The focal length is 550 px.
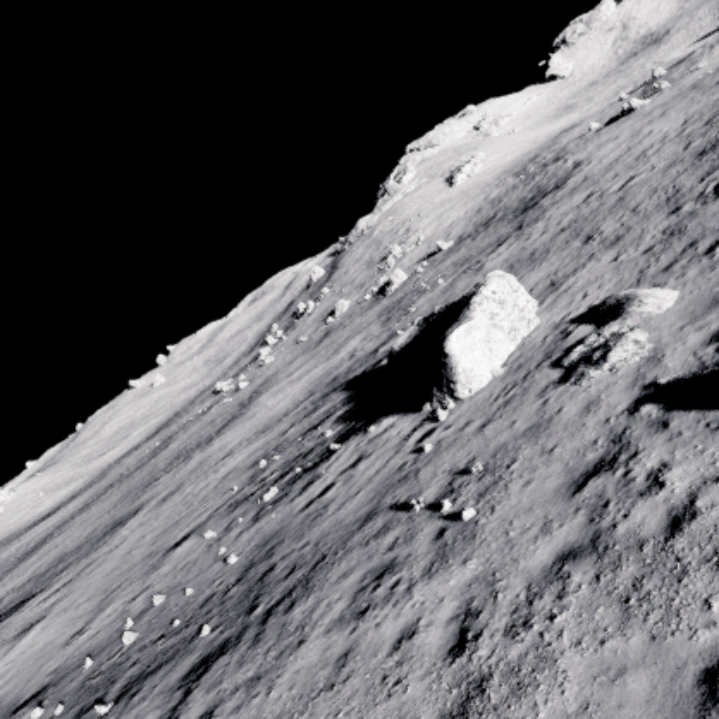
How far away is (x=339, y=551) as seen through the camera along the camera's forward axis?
1176 centimetres

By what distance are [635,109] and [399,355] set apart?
50.4 m

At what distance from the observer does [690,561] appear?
21.0 feet

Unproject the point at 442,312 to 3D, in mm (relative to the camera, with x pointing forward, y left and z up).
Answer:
(21303, -3145, 1750)

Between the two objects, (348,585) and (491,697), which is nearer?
(491,697)

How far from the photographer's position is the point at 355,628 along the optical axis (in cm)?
894

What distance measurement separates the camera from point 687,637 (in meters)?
5.62

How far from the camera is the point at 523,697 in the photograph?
19.8ft

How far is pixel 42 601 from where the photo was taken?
81.5ft

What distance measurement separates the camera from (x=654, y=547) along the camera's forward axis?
6894mm

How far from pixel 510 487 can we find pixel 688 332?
499 cm

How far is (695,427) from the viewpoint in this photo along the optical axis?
853 cm

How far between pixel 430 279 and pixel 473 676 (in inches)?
1514

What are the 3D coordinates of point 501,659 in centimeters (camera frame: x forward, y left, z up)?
(667, -173, -370)

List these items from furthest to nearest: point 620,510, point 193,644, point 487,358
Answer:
1. point 487,358
2. point 193,644
3. point 620,510

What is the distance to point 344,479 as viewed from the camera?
15640 millimetres

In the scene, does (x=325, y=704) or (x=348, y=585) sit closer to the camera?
(x=325, y=704)

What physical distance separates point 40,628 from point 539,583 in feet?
70.0

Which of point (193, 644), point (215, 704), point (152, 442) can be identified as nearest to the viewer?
point (215, 704)

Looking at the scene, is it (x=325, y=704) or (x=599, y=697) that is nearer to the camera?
(x=599, y=697)

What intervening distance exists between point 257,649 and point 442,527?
4216mm

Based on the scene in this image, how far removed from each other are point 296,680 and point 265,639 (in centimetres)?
187

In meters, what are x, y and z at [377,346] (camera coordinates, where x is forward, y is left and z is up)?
(33.62, -1.02, 0.69)
